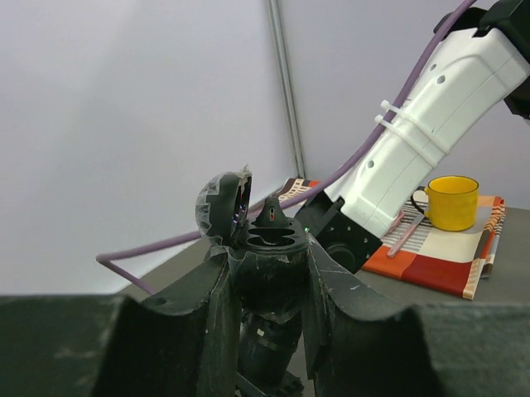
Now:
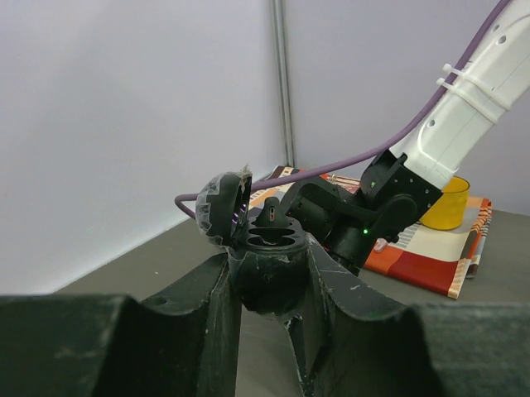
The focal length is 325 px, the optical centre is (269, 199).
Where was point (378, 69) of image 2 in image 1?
[380, 77]
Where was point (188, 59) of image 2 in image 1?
[194, 82]
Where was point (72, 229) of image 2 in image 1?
[95, 252]
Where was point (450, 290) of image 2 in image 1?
[465, 291]
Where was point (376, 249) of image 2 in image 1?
[389, 254]
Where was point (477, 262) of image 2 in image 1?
[491, 261]
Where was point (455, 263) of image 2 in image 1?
[469, 263]
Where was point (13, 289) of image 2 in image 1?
hidden
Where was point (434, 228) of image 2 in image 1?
[446, 230]
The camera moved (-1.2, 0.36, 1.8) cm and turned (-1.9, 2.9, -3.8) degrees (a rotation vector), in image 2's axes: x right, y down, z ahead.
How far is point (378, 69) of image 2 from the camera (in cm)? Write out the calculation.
Same point in image 1: (380, 77)
Lens distortion: small
Without the rotation = (380, 77) rotated by (1.9, -2.9, 3.8) degrees = (371, 74)
Parallax in x = 371 - 378 = -7 px, too small to triangulate
Depth ≈ 79.9 cm
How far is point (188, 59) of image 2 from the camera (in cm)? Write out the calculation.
Same point in image 1: (194, 82)
Lens distortion: small
Without the rotation = (194, 82) rotated by (1.9, -2.9, 3.8) degrees = (184, 63)
Parallax in x = 184 - 188 = -4 px, too small to triangulate
Depth ≈ 74.2 cm
